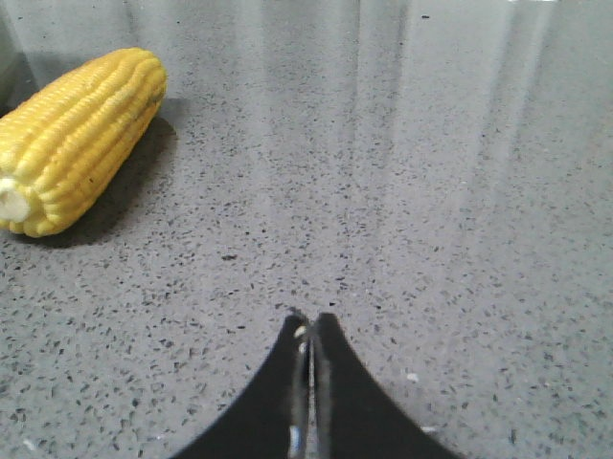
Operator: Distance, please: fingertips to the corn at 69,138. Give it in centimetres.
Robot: 14.6 cm
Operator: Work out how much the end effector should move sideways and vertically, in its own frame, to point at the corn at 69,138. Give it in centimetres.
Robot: left 10.0 cm; up 3.3 cm
